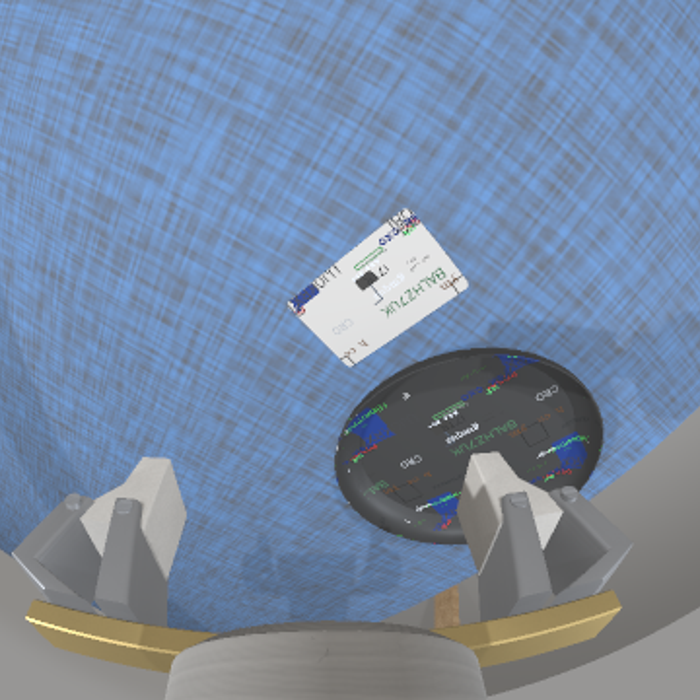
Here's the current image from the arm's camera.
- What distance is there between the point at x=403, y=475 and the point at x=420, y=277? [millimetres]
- ~148 mm
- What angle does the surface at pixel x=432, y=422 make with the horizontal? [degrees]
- ~0 deg
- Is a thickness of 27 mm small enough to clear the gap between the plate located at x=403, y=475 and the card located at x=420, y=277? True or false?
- False
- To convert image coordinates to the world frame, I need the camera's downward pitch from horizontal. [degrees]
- ~57 deg
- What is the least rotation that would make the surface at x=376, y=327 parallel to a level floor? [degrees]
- ~0 deg
